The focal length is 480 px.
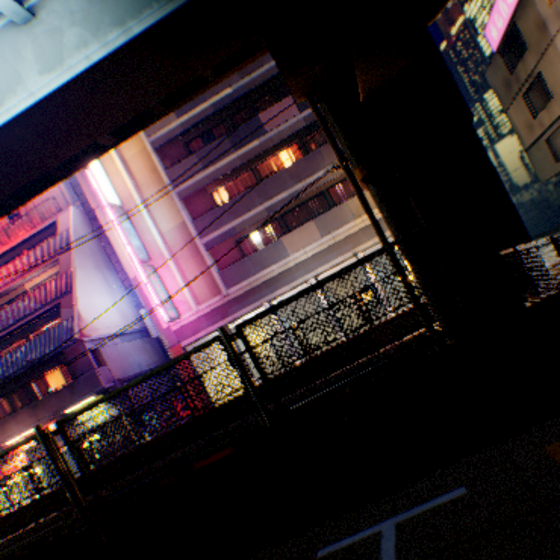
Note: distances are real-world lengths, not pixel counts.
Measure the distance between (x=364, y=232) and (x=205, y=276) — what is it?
9.14 meters

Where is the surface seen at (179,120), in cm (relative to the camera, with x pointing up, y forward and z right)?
(854, 2789, -526)

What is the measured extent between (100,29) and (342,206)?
17754 mm

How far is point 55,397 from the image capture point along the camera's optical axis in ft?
94.5

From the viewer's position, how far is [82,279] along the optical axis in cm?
3174

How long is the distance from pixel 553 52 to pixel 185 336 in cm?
2403

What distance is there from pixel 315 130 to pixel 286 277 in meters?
8.35

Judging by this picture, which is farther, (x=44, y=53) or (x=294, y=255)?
(x=294, y=255)

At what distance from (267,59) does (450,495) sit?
2662 cm

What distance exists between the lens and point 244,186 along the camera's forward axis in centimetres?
2873

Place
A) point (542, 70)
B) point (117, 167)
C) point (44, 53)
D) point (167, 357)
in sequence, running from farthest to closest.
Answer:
1. point (167, 357)
2. point (117, 167)
3. point (542, 70)
4. point (44, 53)

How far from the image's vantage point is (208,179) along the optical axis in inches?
1082

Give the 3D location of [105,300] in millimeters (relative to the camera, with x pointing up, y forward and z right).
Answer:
(-1492, 32723, -11089)

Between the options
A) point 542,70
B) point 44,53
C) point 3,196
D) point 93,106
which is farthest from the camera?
point 542,70

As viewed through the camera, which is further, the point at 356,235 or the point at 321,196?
the point at 321,196

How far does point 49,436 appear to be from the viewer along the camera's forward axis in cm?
574

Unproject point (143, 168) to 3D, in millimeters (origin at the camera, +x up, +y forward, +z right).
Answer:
(6049, 28555, -7418)

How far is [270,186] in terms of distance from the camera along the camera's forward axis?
87.6 ft

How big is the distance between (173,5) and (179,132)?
19541mm

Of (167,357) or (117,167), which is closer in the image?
(117,167)

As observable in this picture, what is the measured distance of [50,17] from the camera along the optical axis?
947cm

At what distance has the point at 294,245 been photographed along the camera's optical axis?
26339mm

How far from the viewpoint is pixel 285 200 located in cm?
2648
